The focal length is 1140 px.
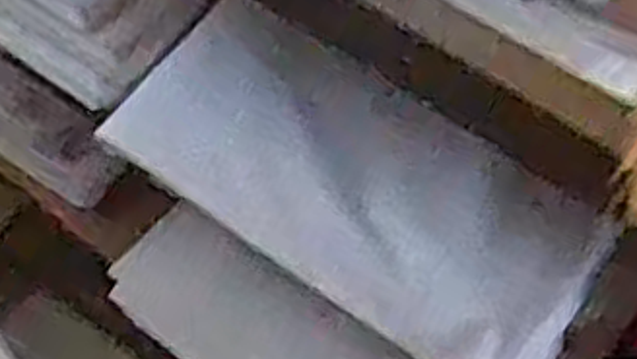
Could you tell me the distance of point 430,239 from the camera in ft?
2.252

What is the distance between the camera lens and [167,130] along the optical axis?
0.726 metres

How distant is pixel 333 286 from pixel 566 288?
142 millimetres

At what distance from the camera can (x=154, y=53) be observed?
0.757m

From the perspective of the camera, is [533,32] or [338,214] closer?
[533,32]

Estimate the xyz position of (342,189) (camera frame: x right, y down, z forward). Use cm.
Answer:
(1.5, 0.6, 70.7)

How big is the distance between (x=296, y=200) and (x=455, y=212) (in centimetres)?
10.0

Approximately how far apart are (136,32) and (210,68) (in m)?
0.063

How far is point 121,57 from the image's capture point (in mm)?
769

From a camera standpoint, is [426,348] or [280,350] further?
[280,350]

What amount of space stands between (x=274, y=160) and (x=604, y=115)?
27.4 cm

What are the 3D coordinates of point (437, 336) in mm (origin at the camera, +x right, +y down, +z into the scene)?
(71, 94, 681)

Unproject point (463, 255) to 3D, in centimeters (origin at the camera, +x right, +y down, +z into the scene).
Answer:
(8.5, 4.5, 67.9)

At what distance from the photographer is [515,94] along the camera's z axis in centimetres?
50.0

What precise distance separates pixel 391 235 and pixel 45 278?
73.5 centimetres

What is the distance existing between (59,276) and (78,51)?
1.953 feet

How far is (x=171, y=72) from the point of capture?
2.398ft

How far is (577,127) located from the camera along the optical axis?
49.0 cm

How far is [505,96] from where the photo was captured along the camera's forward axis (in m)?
0.501

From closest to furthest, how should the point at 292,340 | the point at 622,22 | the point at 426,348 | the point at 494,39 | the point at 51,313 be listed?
the point at 494,39 → the point at 622,22 → the point at 426,348 → the point at 292,340 → the point at 51,313

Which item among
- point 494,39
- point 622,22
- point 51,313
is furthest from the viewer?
point 51,313

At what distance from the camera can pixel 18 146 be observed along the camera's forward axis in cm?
108.0
